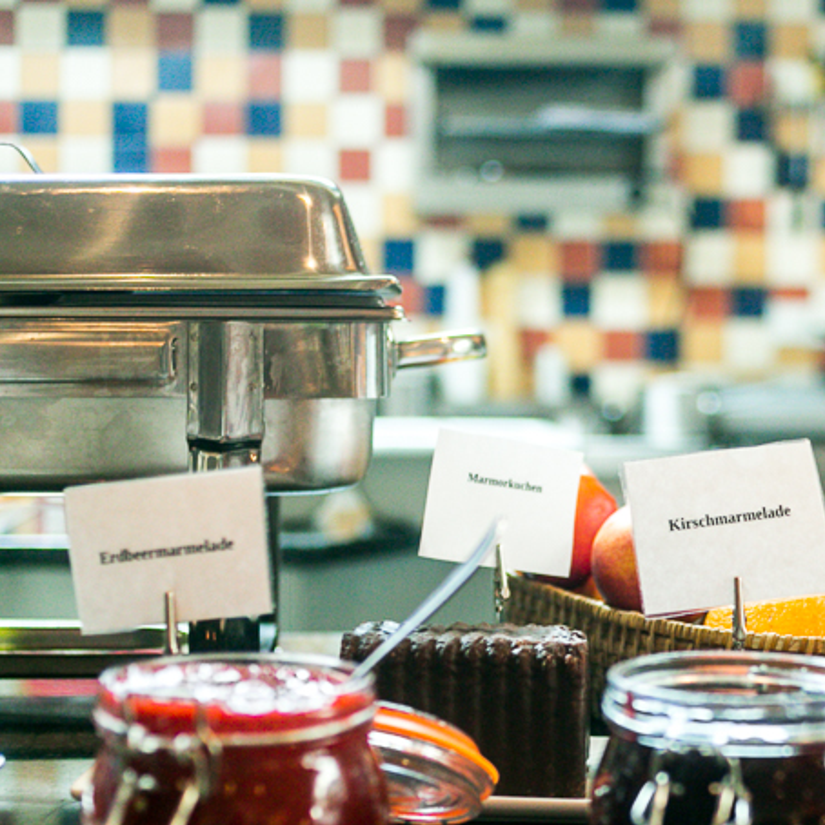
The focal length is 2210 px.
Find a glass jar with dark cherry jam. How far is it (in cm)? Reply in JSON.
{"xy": [742, 805], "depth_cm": 76.7}
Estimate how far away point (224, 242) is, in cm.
113.1
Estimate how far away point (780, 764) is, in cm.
77.4
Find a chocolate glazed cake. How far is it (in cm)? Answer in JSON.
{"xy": [496, 695], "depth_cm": 96.1}
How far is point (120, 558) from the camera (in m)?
0.884
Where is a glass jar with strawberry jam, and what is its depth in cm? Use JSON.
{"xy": [233, 813], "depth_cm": 75.9}
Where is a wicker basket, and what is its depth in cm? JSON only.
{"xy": [662, 633], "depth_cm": 106.7}
